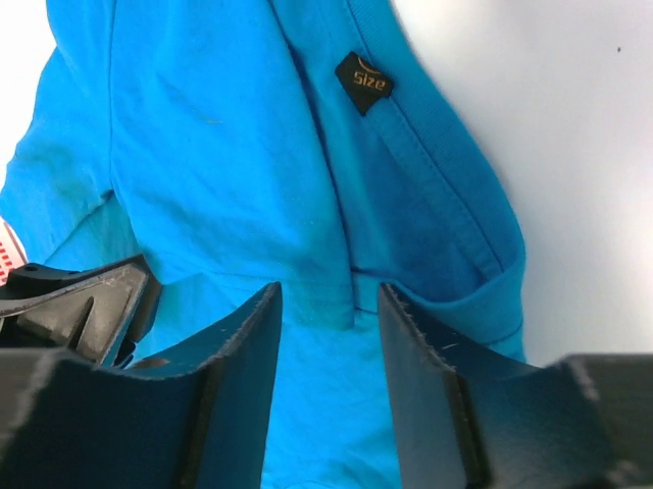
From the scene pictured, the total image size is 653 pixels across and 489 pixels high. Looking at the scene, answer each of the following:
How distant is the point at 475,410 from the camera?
60 mm

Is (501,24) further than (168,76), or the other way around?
(168,76)

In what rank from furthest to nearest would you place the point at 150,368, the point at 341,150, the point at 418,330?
the point at 341,150 → the point at 418,330 → the point at 150,368

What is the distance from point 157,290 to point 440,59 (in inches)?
8.74

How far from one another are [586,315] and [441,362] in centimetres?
8.0

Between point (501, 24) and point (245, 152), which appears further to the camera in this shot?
point (245, 152)

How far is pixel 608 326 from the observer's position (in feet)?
0.413

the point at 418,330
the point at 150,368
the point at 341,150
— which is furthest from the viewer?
the point at 341,150

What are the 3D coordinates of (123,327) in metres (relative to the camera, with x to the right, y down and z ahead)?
(-0.132, 0.053, 0.242)

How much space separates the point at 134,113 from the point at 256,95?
0.351 feet

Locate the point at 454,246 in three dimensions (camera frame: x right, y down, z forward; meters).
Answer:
(0.042, 0.001, 0.136)

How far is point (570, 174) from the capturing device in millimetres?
112

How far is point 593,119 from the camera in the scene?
0.103 m

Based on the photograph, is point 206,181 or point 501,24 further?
point 206,181

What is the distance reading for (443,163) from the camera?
0.413ft

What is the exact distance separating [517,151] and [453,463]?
0.298ft

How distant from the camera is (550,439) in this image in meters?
0.041

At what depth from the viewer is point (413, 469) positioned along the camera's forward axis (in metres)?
0.098

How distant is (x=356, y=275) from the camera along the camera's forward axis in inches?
6.44

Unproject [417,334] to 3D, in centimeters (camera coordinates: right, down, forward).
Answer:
(2.2, 2.4, 10.1)

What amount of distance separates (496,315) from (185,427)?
0.096 m

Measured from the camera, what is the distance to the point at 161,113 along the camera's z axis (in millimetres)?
200

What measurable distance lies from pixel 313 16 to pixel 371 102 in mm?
34
